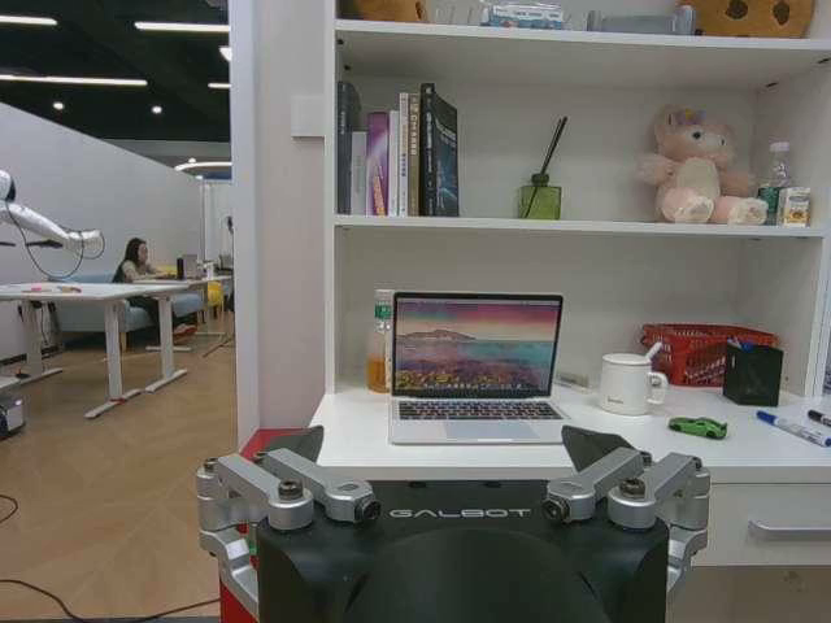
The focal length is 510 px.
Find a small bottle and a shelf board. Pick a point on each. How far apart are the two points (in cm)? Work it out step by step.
Small bottle: at (379, 349), depth ≈ 99.4 cm
Shelf board: at (436, 52), depth ≈ 98.7 cm
Difference across the image ≈ 58.7 cm
Depth difference = 99.4 - 98.7 = 0.7 cm
Straight-line distance = √(difference across the image² + depth difference²) = √(58.7² + 0.7²) = 58.7 cm
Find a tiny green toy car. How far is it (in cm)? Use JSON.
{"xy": [703, 427], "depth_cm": 78.8}
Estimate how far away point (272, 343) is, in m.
1.218
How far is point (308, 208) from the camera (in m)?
1.180
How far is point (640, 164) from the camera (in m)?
1.112
